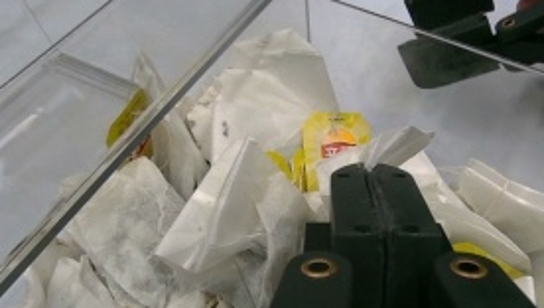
Q: Quick one: the spot at x=349, y=194 or the spot at x=36, y=275, which is farther out from the camera?
A: The more distant is the spot at x=36, y=275.
Q: What distance separates the spot at x=349, y=186 from the camera, in inches?
A: Depth: 3.9 in.
Q: distance camera the spot at x=269, y=76
[inches]
A: I'd say 6.1 in.
Q: Judging by depth only, is the spot at x=101, y=259 nearer to the viewer than the spot at x=300, y=115?
A: Yes.
Q: What's the distance to the spot at x=458, y=208 from the camera position, in inches?
A: Approximately 5.2 in.
Q: Kindly provide the distance between the spot at x=300, y=115 and the spot at x=101, y=259. [inches]
A: Best guess: 3.1 in.
